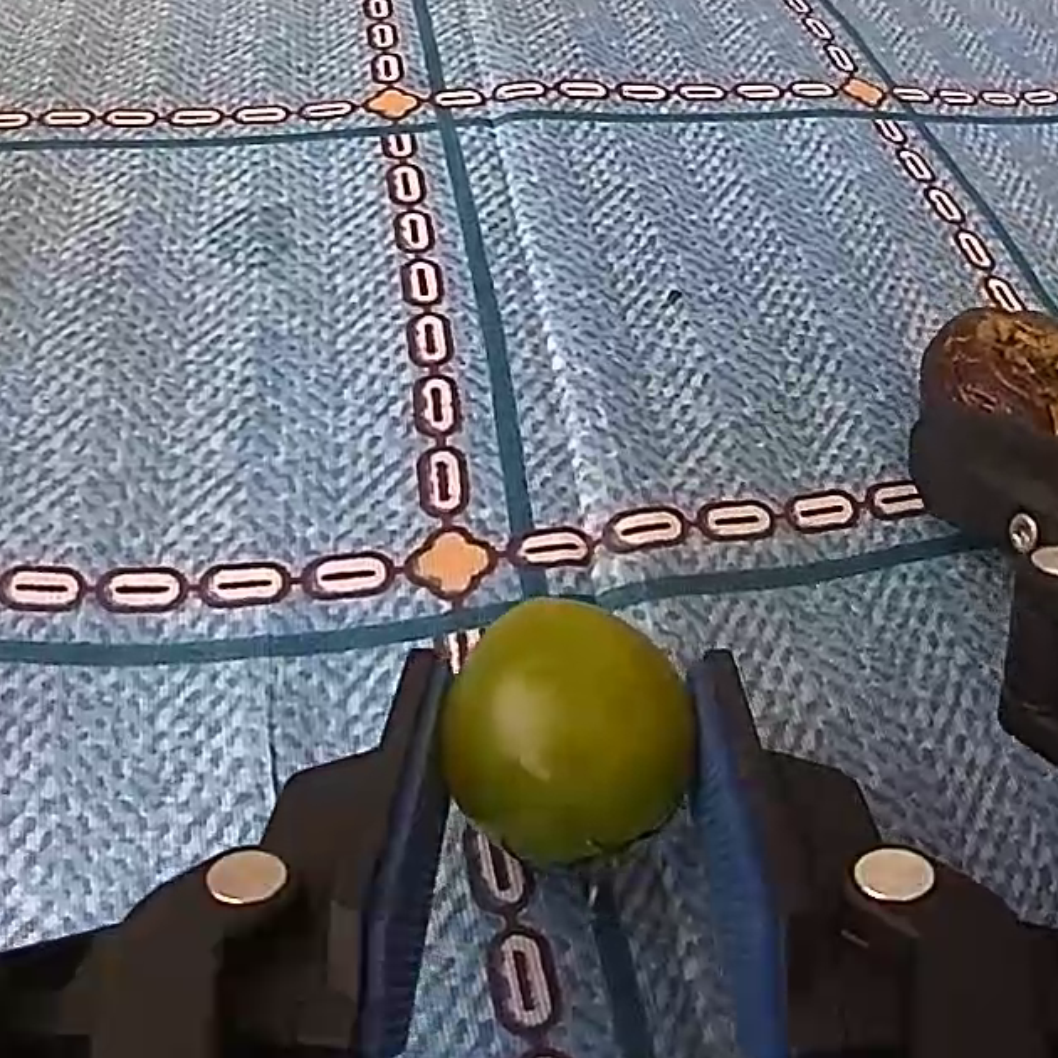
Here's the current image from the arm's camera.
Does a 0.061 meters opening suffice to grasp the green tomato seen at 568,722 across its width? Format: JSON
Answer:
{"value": true}
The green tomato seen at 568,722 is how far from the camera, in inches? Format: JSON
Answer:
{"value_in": 4.1}
